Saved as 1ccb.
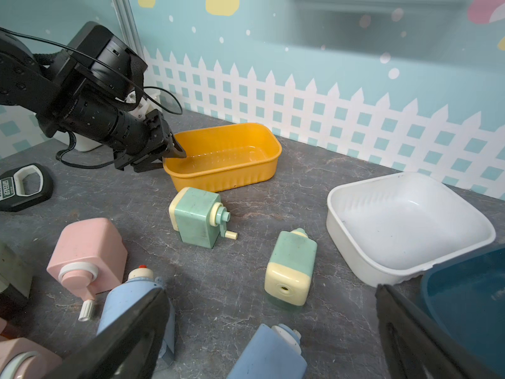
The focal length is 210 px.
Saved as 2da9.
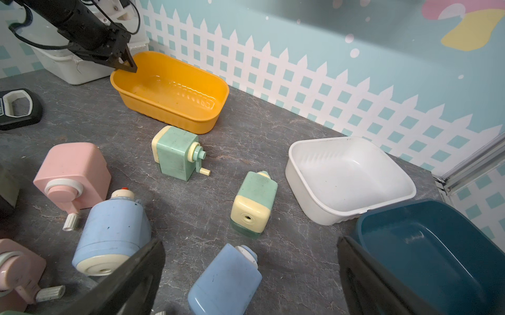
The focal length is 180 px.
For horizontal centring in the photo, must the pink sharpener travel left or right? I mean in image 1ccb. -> right
